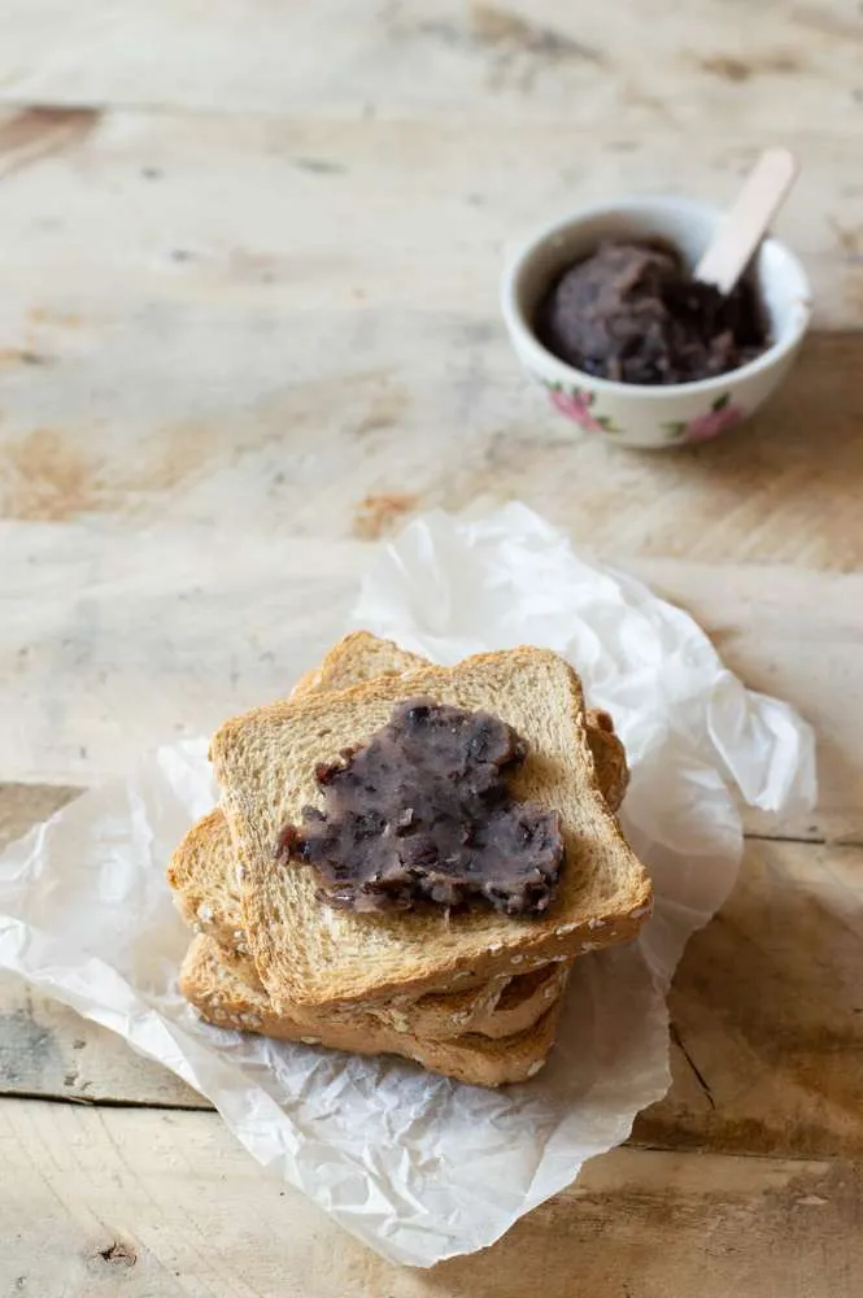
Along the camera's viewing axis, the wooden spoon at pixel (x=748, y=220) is 74 cm out.
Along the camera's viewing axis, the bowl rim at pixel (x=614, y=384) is 71 cm out.
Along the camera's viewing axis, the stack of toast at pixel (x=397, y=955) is 58 cm out.
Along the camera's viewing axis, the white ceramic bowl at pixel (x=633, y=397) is 71 cm out.
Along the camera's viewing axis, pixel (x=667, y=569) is 72 cm out.
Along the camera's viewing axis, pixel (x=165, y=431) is 77 cm out.
